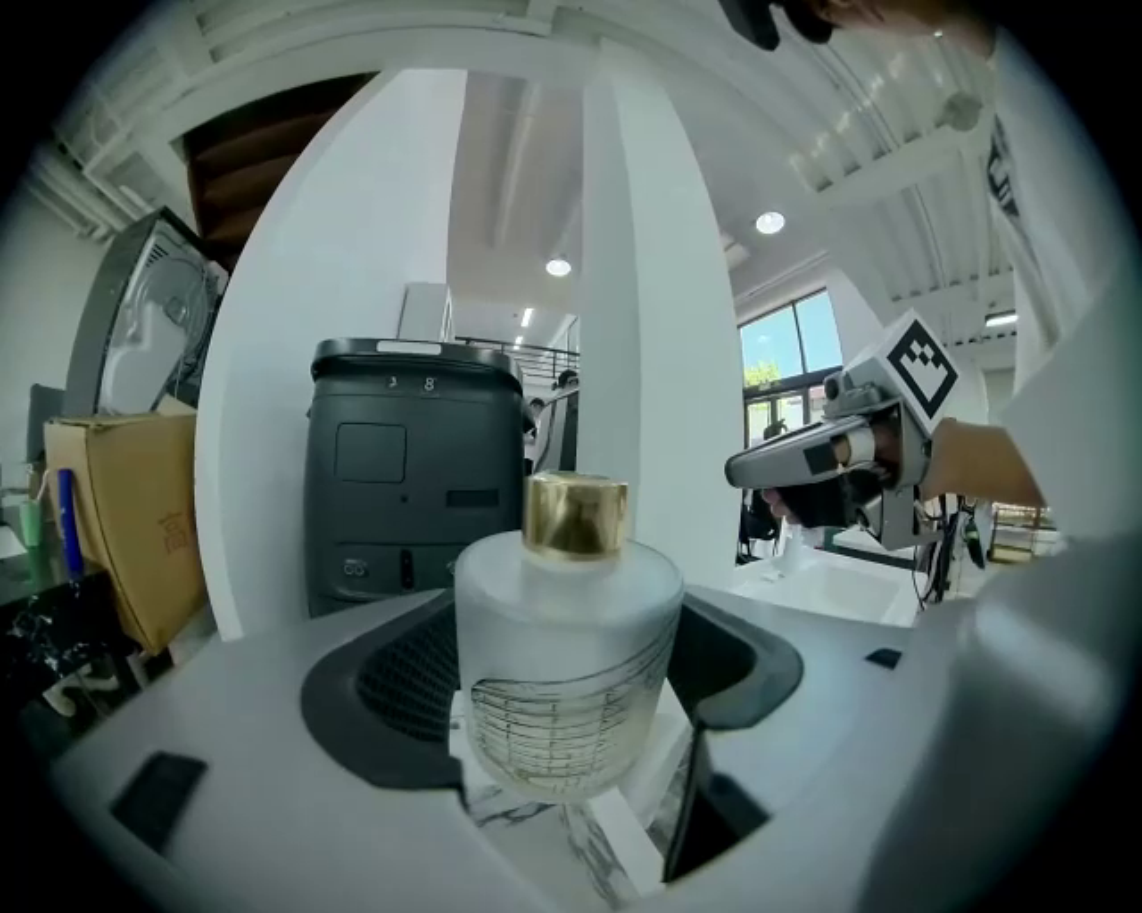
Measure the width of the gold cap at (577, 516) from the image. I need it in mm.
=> 33 mm
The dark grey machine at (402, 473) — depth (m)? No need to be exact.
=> 0.50 m
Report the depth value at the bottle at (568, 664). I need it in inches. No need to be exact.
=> 3 in
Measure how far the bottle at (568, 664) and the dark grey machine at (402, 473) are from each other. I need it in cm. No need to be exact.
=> 54 cm
